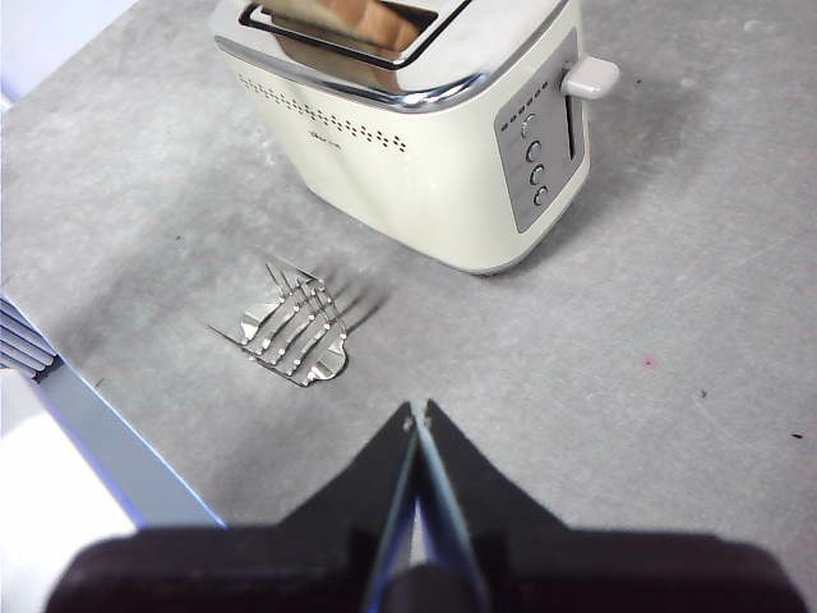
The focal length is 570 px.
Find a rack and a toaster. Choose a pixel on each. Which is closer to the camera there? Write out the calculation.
Rack: pixel (296, 330), depth ≈ 47.9 cm
Toaster: pixel (409, 128), depth ≈ 32.1 cm
Comparison: 32.1 < 47.9
Answer: toaster
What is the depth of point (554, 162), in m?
0.39
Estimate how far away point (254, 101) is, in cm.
44.8
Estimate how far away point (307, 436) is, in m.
0.42
